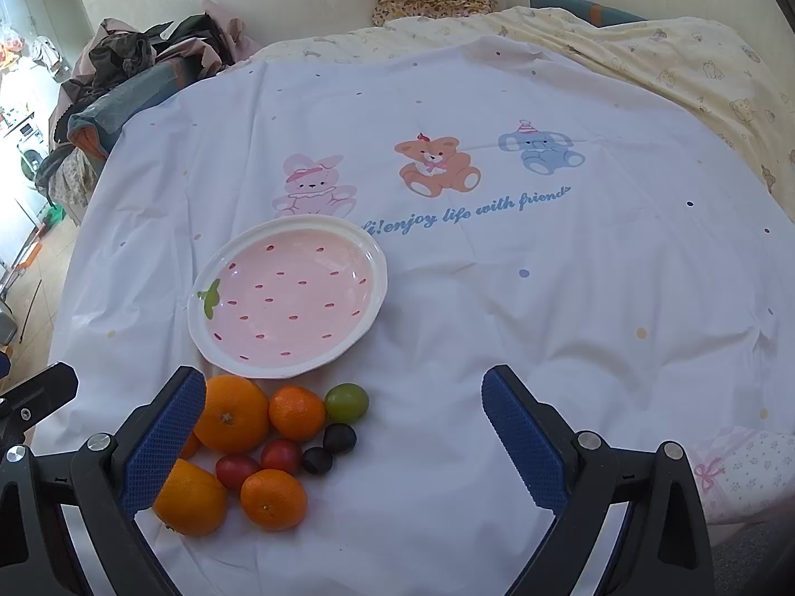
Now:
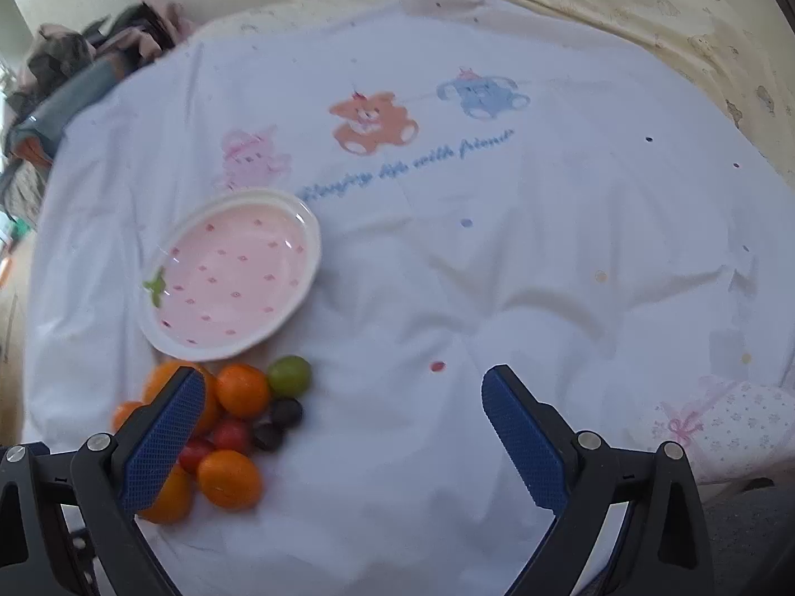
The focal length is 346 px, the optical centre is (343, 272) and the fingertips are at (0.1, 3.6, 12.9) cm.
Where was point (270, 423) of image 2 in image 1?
[321, 448]
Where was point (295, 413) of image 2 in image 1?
[348, 440]
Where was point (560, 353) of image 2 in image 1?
[602, 403]
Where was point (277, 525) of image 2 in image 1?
[318, 547]
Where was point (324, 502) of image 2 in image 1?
[370, 529]
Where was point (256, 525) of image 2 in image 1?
[295, 546]
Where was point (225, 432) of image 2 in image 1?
[273, 452]
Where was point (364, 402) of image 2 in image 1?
[417, 435]
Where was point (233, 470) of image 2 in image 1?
[281, 491]
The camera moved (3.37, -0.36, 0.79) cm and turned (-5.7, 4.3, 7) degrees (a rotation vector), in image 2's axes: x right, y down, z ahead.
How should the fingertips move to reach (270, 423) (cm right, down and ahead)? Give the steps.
Same point in image 1: (321, 448)
Lens distortion: too large to triangulate
Depth ≈ 22.8 cm
Right of the camera ≈ -5.3 cm
Down from the camera ≈ 10.9 cm
From the fingertips = (right, down, depth) − fingertips = (-5.3, 10.9, 22.8) − (0.1, 3.6, 12.9) = (-5.4, 7.3, 9.9) cm
Between the fingers? no
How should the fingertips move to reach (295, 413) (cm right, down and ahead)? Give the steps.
Same point in image 1: (348, 440)
Lens distortion: too large to triangulate
Depth ≈ 22.7 cm
Right of the camera ≈ -3.4 cm
Down from the camera ≈ 10.0 cm
From the fingertips = (right, down, depth) − fingertips = (-3.4, 10.0, 22.7) − (0.1, 3.6, 12.9) = (-3.5, 6.4, 9.8) cm
Between the fingers? no
